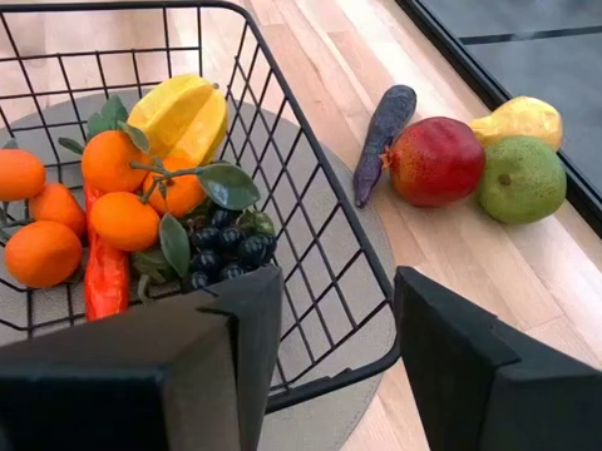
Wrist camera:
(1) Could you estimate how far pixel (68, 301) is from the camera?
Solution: 27.3 centimetres
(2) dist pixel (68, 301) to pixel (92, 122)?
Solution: 14.0 centimetres
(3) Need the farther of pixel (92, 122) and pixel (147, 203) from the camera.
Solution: pixel (92, 122)
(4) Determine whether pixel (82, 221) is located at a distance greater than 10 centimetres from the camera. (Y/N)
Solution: Y
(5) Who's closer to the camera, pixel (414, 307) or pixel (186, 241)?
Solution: pixel (414, 307)
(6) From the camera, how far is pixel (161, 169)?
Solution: 26.8 centimetres
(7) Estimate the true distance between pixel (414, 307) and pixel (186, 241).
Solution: 20.0 centimetres
